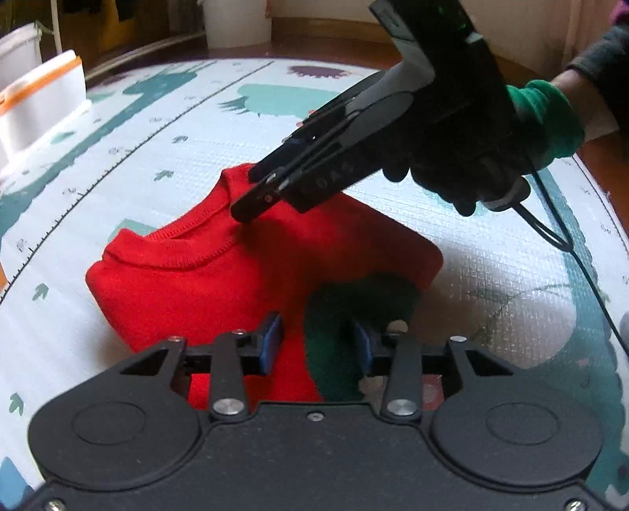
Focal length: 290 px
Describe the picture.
A gloved hand holding a black gripper reaches over a folded red garment on a patterned play mat, with another black gripper in the foreground.
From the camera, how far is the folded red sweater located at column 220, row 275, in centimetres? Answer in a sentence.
As far as I can tell, the folded red sweater located at column 220, row 275 is 17.6cm from the camera.
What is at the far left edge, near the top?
White containers, one with an orange stripe
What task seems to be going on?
Folding a red sweater
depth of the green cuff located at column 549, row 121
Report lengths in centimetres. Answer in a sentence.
Seen from the camera, the green cuff located at column 549, row 121 lies at a depth of 13.7cm.
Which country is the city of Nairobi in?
Nairobi is in Kenya.
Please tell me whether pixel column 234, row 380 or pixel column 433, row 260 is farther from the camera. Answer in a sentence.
Of pixel column 234, row 380 and pixel column 433, row 260, the one with the larger depth is pixel column 433, row 260.
